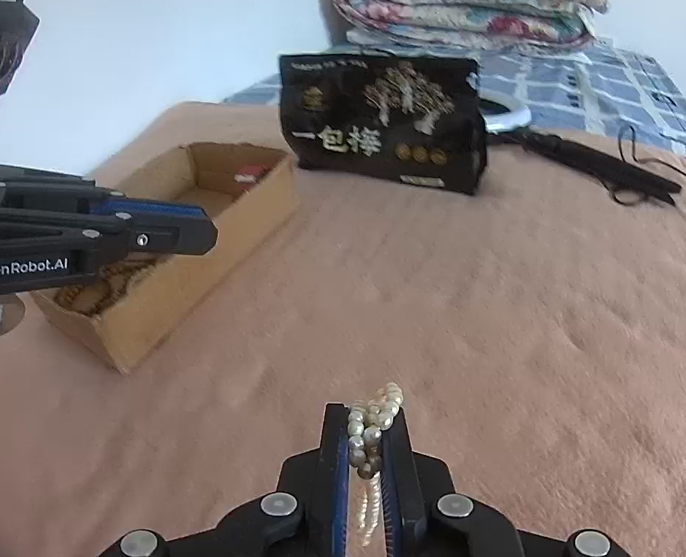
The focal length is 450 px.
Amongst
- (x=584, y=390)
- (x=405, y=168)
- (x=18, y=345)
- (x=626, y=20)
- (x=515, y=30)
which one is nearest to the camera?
(x=584, y=390)

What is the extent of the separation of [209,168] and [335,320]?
280 mm

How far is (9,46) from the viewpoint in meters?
0.122

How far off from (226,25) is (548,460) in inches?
38.92

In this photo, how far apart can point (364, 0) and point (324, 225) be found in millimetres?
987

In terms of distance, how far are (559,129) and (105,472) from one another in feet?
2.196

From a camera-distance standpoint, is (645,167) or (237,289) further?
(645,167)

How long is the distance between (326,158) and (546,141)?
27.7 centimetres

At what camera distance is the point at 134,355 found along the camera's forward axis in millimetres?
317

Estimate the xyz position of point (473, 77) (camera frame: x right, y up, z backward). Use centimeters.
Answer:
(12.5, 19.6, -39.3)

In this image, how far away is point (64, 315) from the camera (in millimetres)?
301

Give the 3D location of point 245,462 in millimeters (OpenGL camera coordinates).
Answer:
(-60, -111, -254)

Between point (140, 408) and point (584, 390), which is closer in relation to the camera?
point (584, 390)

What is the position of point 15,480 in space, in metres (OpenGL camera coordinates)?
(-0.248, -0.147, -0.246)

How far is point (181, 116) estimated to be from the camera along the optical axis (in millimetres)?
752

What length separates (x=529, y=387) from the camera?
0.887ft

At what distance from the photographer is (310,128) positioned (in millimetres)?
508

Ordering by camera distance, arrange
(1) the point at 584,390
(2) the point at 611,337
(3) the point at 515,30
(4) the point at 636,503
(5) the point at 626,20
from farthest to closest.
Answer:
(5) the point at 626,20 → (3) the point at 515,30 → (2) the point at 611,337 → (1) the point at 584,390 → (4) the point at 636,503

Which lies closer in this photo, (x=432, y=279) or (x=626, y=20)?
(x=432, y=279)

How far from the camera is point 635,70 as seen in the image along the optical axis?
98.4cm

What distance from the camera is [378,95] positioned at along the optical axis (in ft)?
1.474

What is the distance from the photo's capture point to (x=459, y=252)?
0.385m

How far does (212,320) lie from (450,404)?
7.72 inches
